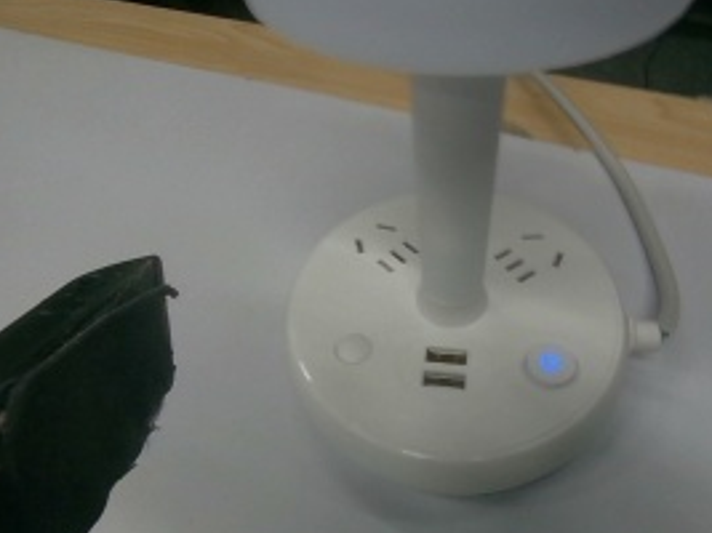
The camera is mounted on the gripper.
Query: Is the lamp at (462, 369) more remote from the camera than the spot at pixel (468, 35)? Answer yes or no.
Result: yes
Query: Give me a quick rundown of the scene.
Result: A white lamp with a round base stands on a pale surface, with sockets, two USB ports and a lit button on the base. A cord leaves the base on the right and runs up behind the post. A dark, rough-edged object pokes in from the left, and a wood-toned strip runs along the back.
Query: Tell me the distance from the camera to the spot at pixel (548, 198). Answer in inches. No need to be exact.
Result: 11 inches
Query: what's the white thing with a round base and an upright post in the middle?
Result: A desk lamp with built-in outlets
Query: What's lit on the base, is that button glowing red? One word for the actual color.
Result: Blue
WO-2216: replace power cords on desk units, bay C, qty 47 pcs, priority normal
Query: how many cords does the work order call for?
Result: 47 pcs
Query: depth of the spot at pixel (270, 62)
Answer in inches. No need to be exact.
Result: 16 inches
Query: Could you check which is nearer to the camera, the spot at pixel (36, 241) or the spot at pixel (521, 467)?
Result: the spot at pixel (521, 467)
